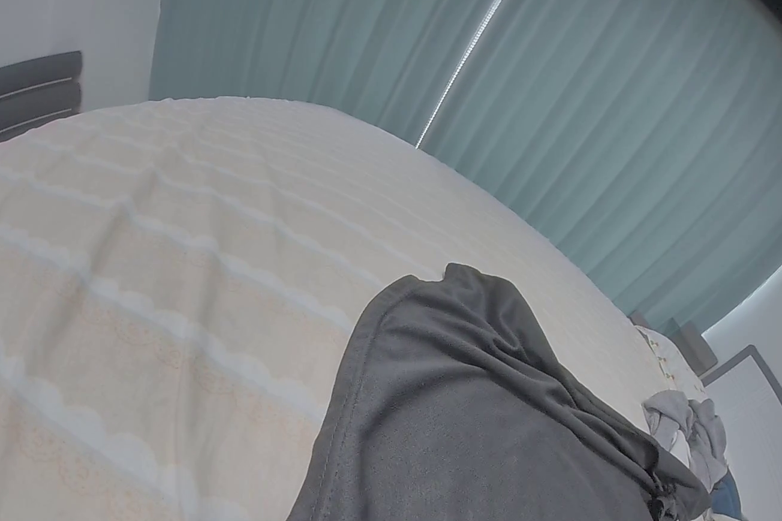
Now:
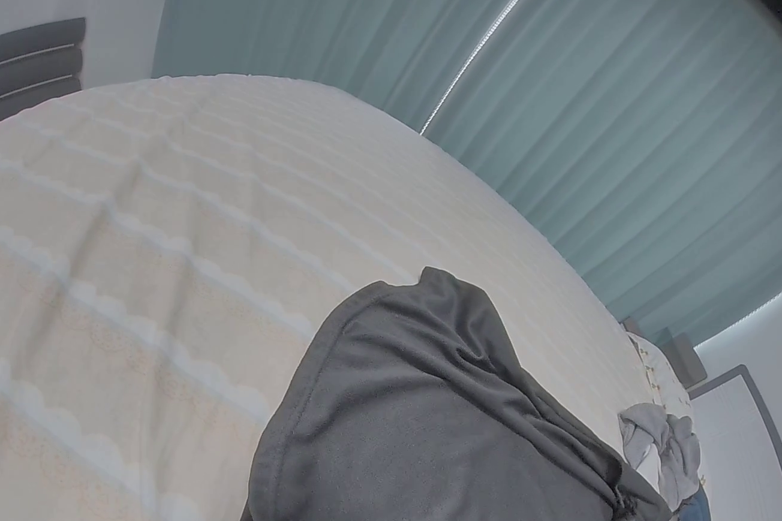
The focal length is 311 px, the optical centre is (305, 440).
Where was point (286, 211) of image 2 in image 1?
[306, 213]
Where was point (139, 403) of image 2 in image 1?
[173, 398]
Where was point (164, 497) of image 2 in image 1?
[207, 502]
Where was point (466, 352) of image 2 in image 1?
[501, 342]
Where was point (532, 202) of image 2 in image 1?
[531, 205]
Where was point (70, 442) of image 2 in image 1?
[94, 442]
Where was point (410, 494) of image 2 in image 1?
[470, 489]
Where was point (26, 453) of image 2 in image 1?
[43, 456]
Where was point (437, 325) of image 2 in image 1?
[471, 317]
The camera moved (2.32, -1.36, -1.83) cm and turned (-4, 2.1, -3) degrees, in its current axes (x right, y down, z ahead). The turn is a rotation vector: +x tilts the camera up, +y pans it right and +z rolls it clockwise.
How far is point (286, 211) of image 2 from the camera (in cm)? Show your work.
In image 1: (306, 213)
Lens distortion: too large to triangulate
Depth by eye ≈ 26.8 cm
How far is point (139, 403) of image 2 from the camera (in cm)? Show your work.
In image 1: (173, 398)
Lens distortion: too large to triangulate
Depth by eye ≈ 15.9 cm
